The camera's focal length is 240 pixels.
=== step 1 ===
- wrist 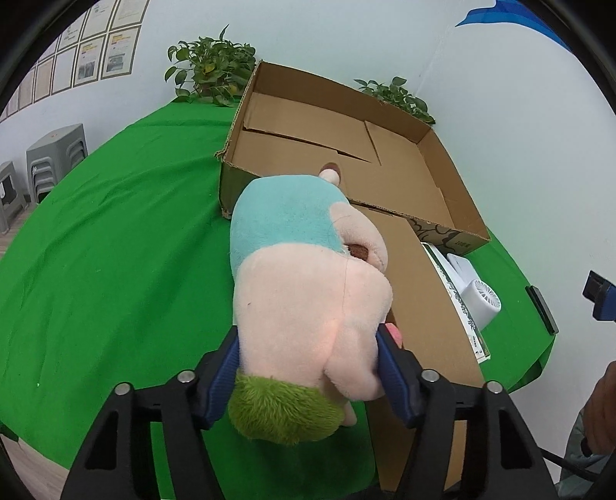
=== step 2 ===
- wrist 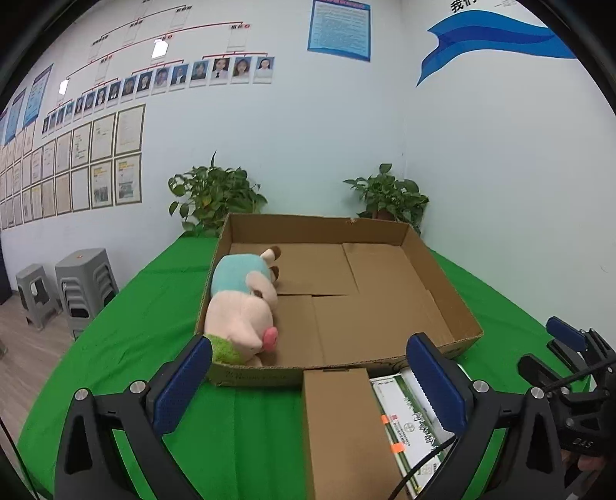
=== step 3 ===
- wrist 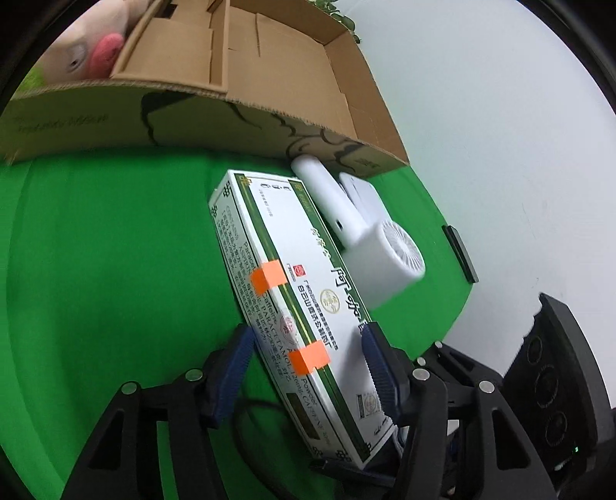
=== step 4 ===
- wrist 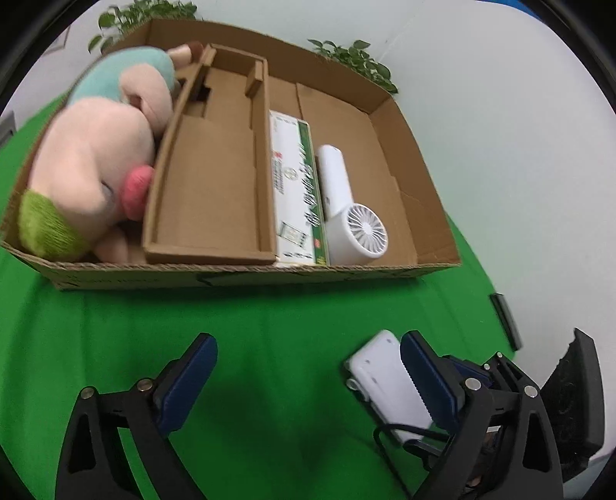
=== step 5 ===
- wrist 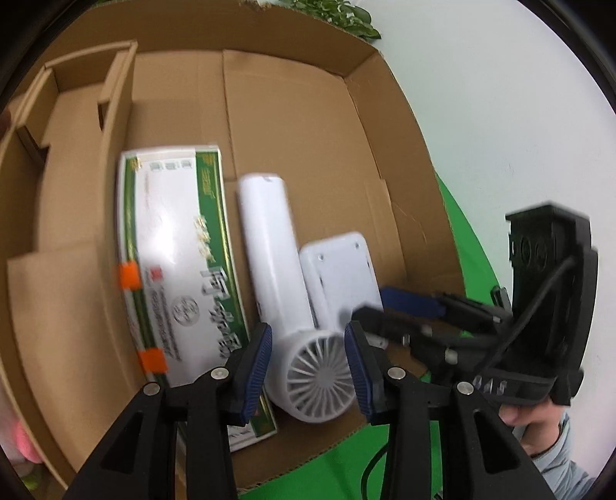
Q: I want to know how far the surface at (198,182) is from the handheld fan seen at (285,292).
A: Approx. 85 mm.
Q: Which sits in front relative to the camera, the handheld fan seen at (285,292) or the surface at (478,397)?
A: The surface at (478,397).
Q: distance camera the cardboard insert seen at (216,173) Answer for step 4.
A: Approx. 154 mm.
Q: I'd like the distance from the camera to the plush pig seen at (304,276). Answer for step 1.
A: Approx. 113 mm.
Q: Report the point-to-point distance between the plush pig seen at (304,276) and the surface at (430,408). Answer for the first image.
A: Approx. 79 mm.
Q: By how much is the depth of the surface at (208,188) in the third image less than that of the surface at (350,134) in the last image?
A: 81 mm.
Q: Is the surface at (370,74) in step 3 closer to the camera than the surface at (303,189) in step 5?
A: No.
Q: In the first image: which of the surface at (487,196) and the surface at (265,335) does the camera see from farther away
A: The surface at (487,196).
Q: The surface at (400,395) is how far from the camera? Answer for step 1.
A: Approx. 73 mm.
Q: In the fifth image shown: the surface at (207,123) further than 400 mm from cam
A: No.
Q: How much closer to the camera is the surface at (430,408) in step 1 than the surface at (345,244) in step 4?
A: 140 mm.
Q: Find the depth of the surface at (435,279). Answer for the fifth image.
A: Approx. 219 mm.
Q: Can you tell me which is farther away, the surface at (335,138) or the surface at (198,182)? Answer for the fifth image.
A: The surface at (335,138).
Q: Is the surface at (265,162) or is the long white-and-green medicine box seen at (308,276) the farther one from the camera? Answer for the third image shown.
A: The surface at (265,162).
